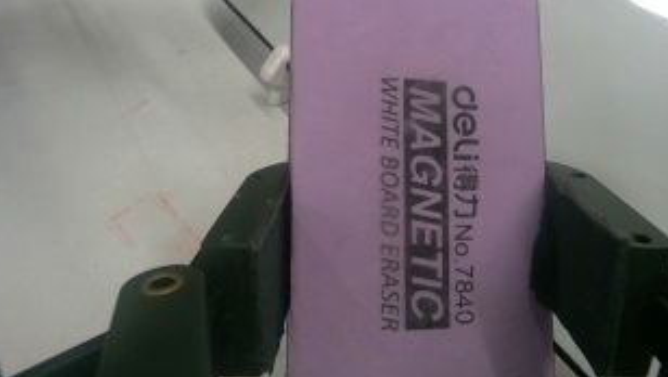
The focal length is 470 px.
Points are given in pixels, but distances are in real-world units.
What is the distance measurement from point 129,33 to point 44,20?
62mm

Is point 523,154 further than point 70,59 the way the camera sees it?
No

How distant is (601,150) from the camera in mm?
276

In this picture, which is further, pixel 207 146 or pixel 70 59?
pixel 70 59

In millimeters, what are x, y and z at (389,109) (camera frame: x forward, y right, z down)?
(80, 10, -14)

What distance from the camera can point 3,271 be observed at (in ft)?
0.69

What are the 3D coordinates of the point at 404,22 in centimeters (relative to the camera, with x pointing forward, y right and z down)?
(8.0, 1.2, -2.9)

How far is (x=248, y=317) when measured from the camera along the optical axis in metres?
0.07

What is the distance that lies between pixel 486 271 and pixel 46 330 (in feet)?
0.61

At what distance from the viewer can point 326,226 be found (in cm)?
7.8

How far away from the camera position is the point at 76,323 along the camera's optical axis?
19.7 cm

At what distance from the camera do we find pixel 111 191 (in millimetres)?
240

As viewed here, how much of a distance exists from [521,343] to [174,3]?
359mm

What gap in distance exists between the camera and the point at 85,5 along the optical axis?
0.36 meters

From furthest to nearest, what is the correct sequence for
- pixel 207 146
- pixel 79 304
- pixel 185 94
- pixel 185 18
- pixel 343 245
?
1. pixel 185 18
2. pixel 185 94
3. pixel 207 146
4. pixel 79 304
5. pixel 343 245

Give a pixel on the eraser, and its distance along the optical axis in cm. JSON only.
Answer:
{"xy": [417, 180], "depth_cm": 7.9}

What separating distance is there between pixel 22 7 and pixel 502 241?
1.298 ft

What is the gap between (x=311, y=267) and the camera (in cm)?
7.7
